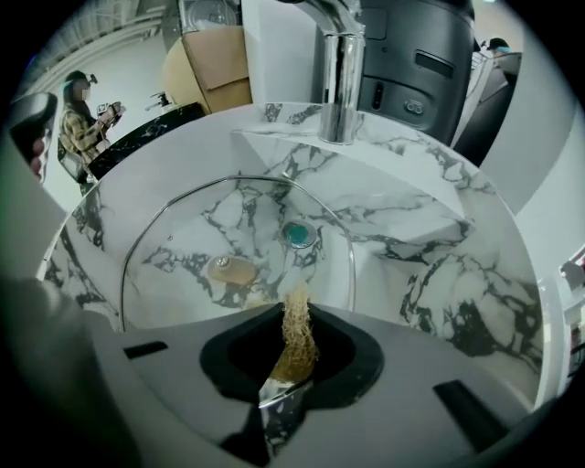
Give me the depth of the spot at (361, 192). Roughly 15.1 cm.
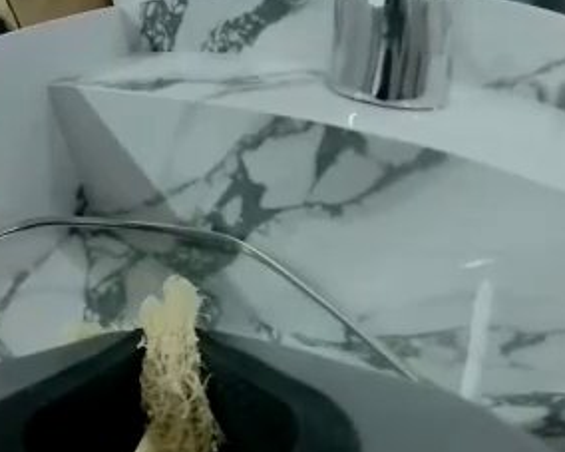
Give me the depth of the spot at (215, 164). Roughly 12.3 cm.
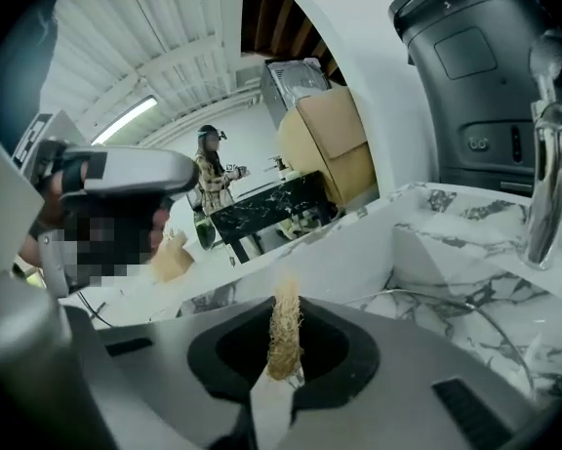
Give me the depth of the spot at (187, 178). Roughly 9.1 cm.
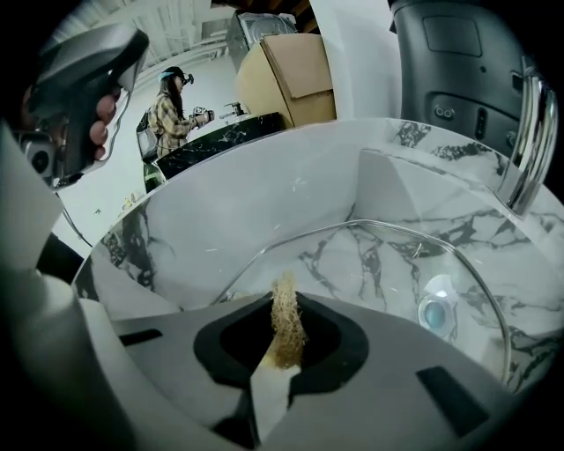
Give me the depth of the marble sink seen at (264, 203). Roughly 12.6 cm.
